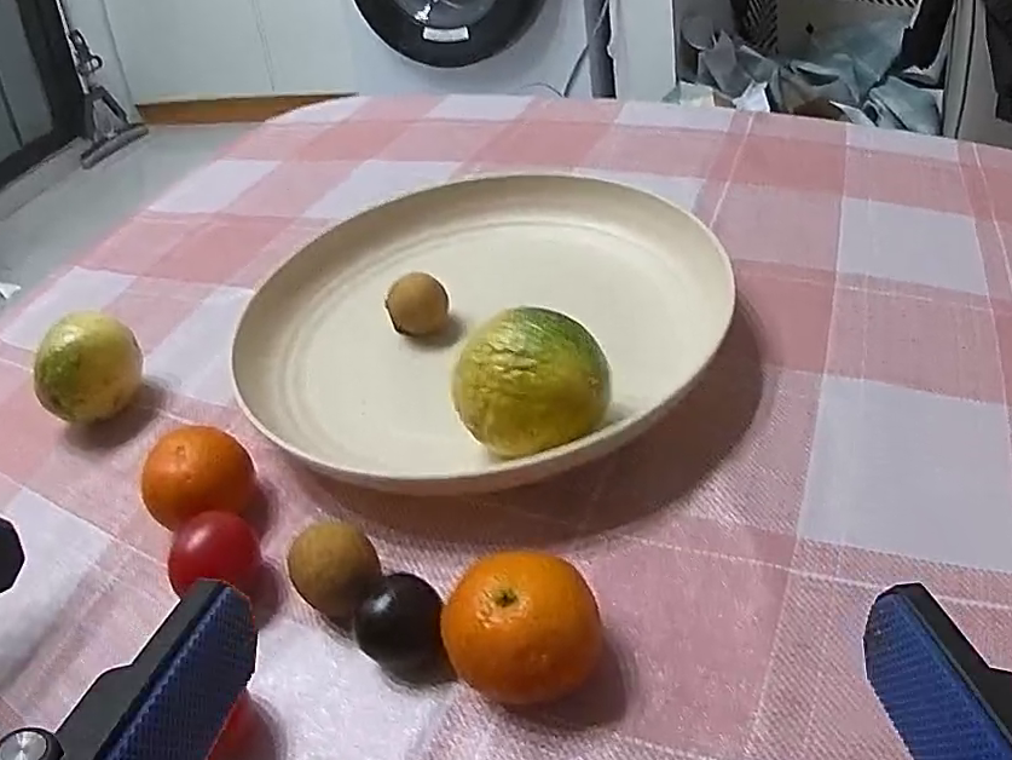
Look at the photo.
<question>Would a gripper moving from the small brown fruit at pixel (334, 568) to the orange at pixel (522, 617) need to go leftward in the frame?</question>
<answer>No</answer>
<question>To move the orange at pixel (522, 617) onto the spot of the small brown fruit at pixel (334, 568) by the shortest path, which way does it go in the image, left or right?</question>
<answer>Left</answer>
